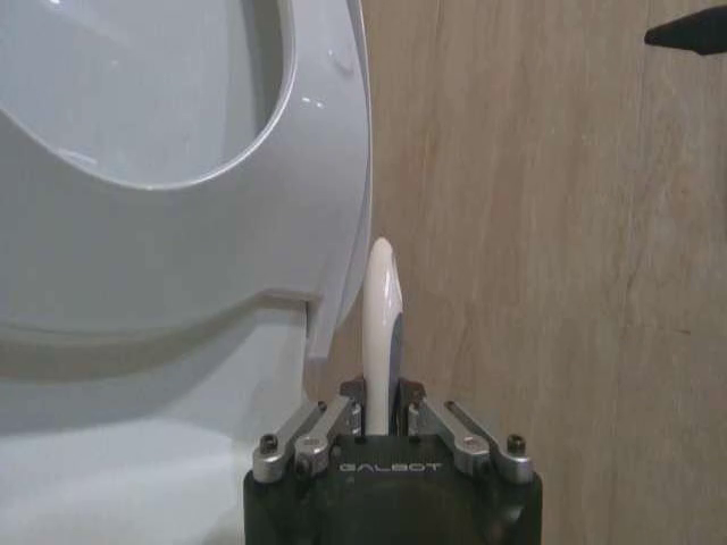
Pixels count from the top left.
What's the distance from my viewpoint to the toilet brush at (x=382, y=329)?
19.8 cm
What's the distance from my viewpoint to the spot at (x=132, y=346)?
21.6 cm
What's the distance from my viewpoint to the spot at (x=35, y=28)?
22.1 cm
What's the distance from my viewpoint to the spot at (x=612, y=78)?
48.5 cm
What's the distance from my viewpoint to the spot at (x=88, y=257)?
17.4 cm
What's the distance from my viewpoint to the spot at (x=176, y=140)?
26.9 cm
